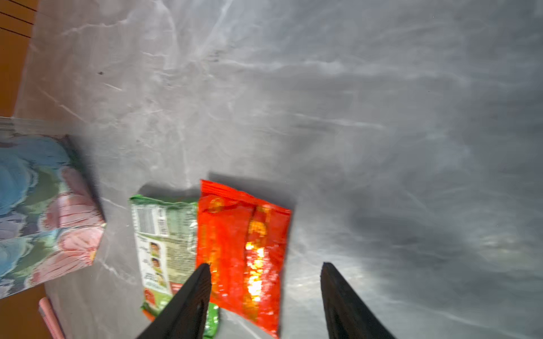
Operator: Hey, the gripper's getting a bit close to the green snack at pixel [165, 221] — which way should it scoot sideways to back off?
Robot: right
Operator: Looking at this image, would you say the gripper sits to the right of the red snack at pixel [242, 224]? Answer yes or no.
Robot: yes
